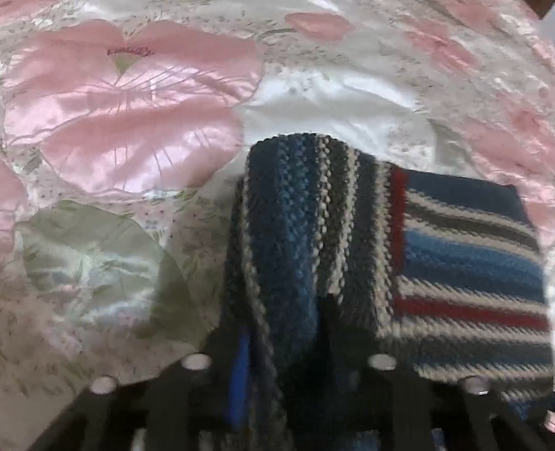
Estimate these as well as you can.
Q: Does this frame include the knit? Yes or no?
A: yes
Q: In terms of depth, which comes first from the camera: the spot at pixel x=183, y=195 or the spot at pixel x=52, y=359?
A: the spot at pixel x=52, y=359
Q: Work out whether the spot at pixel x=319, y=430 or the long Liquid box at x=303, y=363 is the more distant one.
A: no long Liquid box in view
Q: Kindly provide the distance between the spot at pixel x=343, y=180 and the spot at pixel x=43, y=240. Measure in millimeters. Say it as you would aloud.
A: one hundred sixty-four millimetres
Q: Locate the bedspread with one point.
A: x=125, y=110
